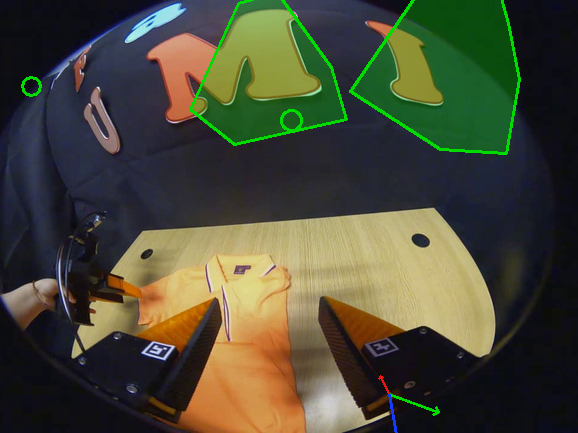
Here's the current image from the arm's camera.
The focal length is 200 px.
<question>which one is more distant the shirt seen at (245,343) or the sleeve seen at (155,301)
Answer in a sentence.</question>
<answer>Of the shirt seen at (245,343) and the sleeve seen at (155,301), the more distant from the viewpoint is the sleeve.</answer>
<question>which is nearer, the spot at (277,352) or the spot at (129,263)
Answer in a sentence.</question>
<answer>Comparing the spot at (277,352) with the spot at (129,263), the nearer to the camera is the spot at (277,352).</answer>
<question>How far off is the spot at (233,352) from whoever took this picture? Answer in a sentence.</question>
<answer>The distance between the lens and the spot at (233,352) is 25.3 cm.</answer>
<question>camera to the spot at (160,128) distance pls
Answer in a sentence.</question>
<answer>The estimated depth of the spot at (160,128) from the camera is 35.0 cm.</answer>
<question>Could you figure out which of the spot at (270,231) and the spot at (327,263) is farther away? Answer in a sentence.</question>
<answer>Of the pair the spot at (270,231) and the spot at (327,263), the one farther out is the spot at (270,231).</answer>
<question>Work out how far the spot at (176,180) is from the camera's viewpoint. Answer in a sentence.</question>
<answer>The camera sees the spot at (176,180) at a depth of 47.3 cm.</answer>
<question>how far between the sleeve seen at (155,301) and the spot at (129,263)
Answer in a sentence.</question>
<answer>The real-world distance between the sleeve seen at (155,301) and the spot at (129,263) is approximately 25.3 cm.</answer>
